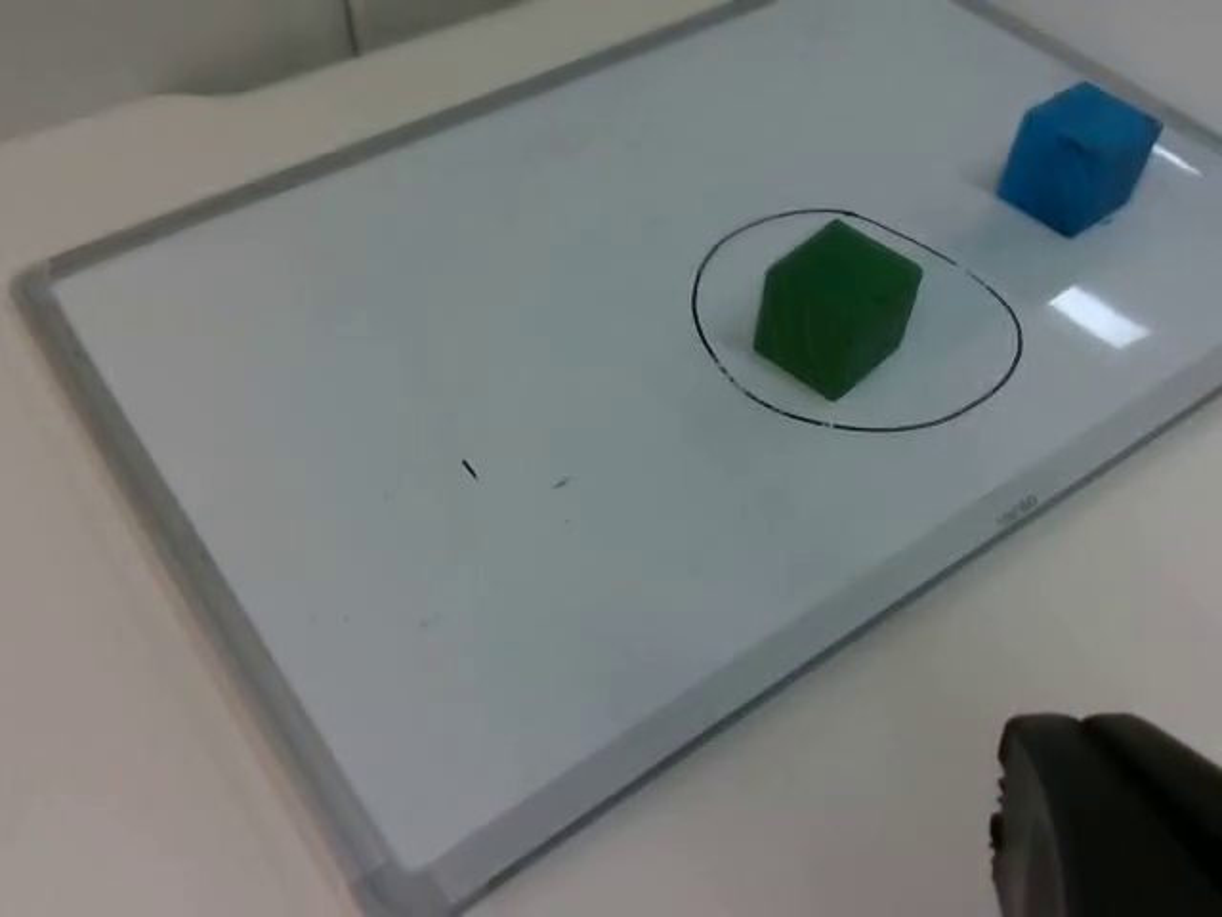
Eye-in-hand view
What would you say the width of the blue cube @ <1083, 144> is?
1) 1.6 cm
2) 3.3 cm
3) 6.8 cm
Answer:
3)
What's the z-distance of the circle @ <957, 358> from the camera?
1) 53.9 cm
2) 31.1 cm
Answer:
1)
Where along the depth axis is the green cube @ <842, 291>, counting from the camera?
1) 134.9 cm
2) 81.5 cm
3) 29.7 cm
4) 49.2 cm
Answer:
4)
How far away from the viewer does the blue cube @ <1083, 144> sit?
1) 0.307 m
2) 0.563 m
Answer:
2)
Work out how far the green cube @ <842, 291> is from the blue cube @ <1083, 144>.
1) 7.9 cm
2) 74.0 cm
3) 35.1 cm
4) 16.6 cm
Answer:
4)
